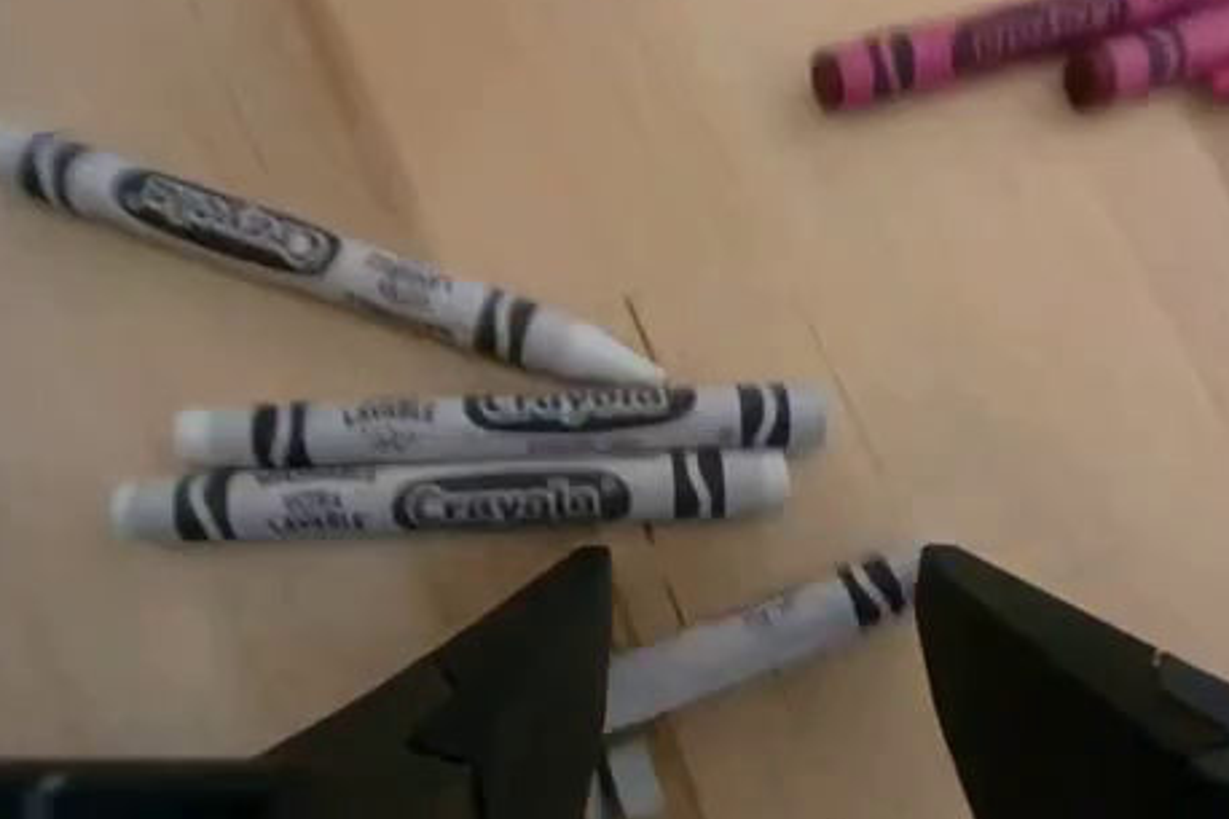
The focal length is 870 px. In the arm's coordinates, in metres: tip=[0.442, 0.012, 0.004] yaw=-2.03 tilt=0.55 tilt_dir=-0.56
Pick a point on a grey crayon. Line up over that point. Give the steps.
Grey crayon: pixel (752, 643)
Where the gripper would land: (774, 576)
Error right in the image ≈ -0.003 m
Error up in the image ≈ -0.008 m
Image right, in the arm's axes = (cos(yaw), sin(yaw)) = (cos(-2.03), sin(-2.03)) = (-0.443, -0.896)
Image up, in the arm's axes = (-sin(yaw), cos(yaw)) = (0.896, -0.443)
Move = error right × image right + error up × image up = -0.003 × (-0.443, -0.896) + (-0.008) × (0.896, -0.443) = (-0.006, 0.006) m
Target = tip + move = (0.442, 0.012) + (-0.006, 0.006) = (0.436, 0.018) m
Length of the move = √((-0.006)² + 0.006²) = 0.008 m
Lined up before moving (within 0.02 m)? 0.008 < 0.02, so yes
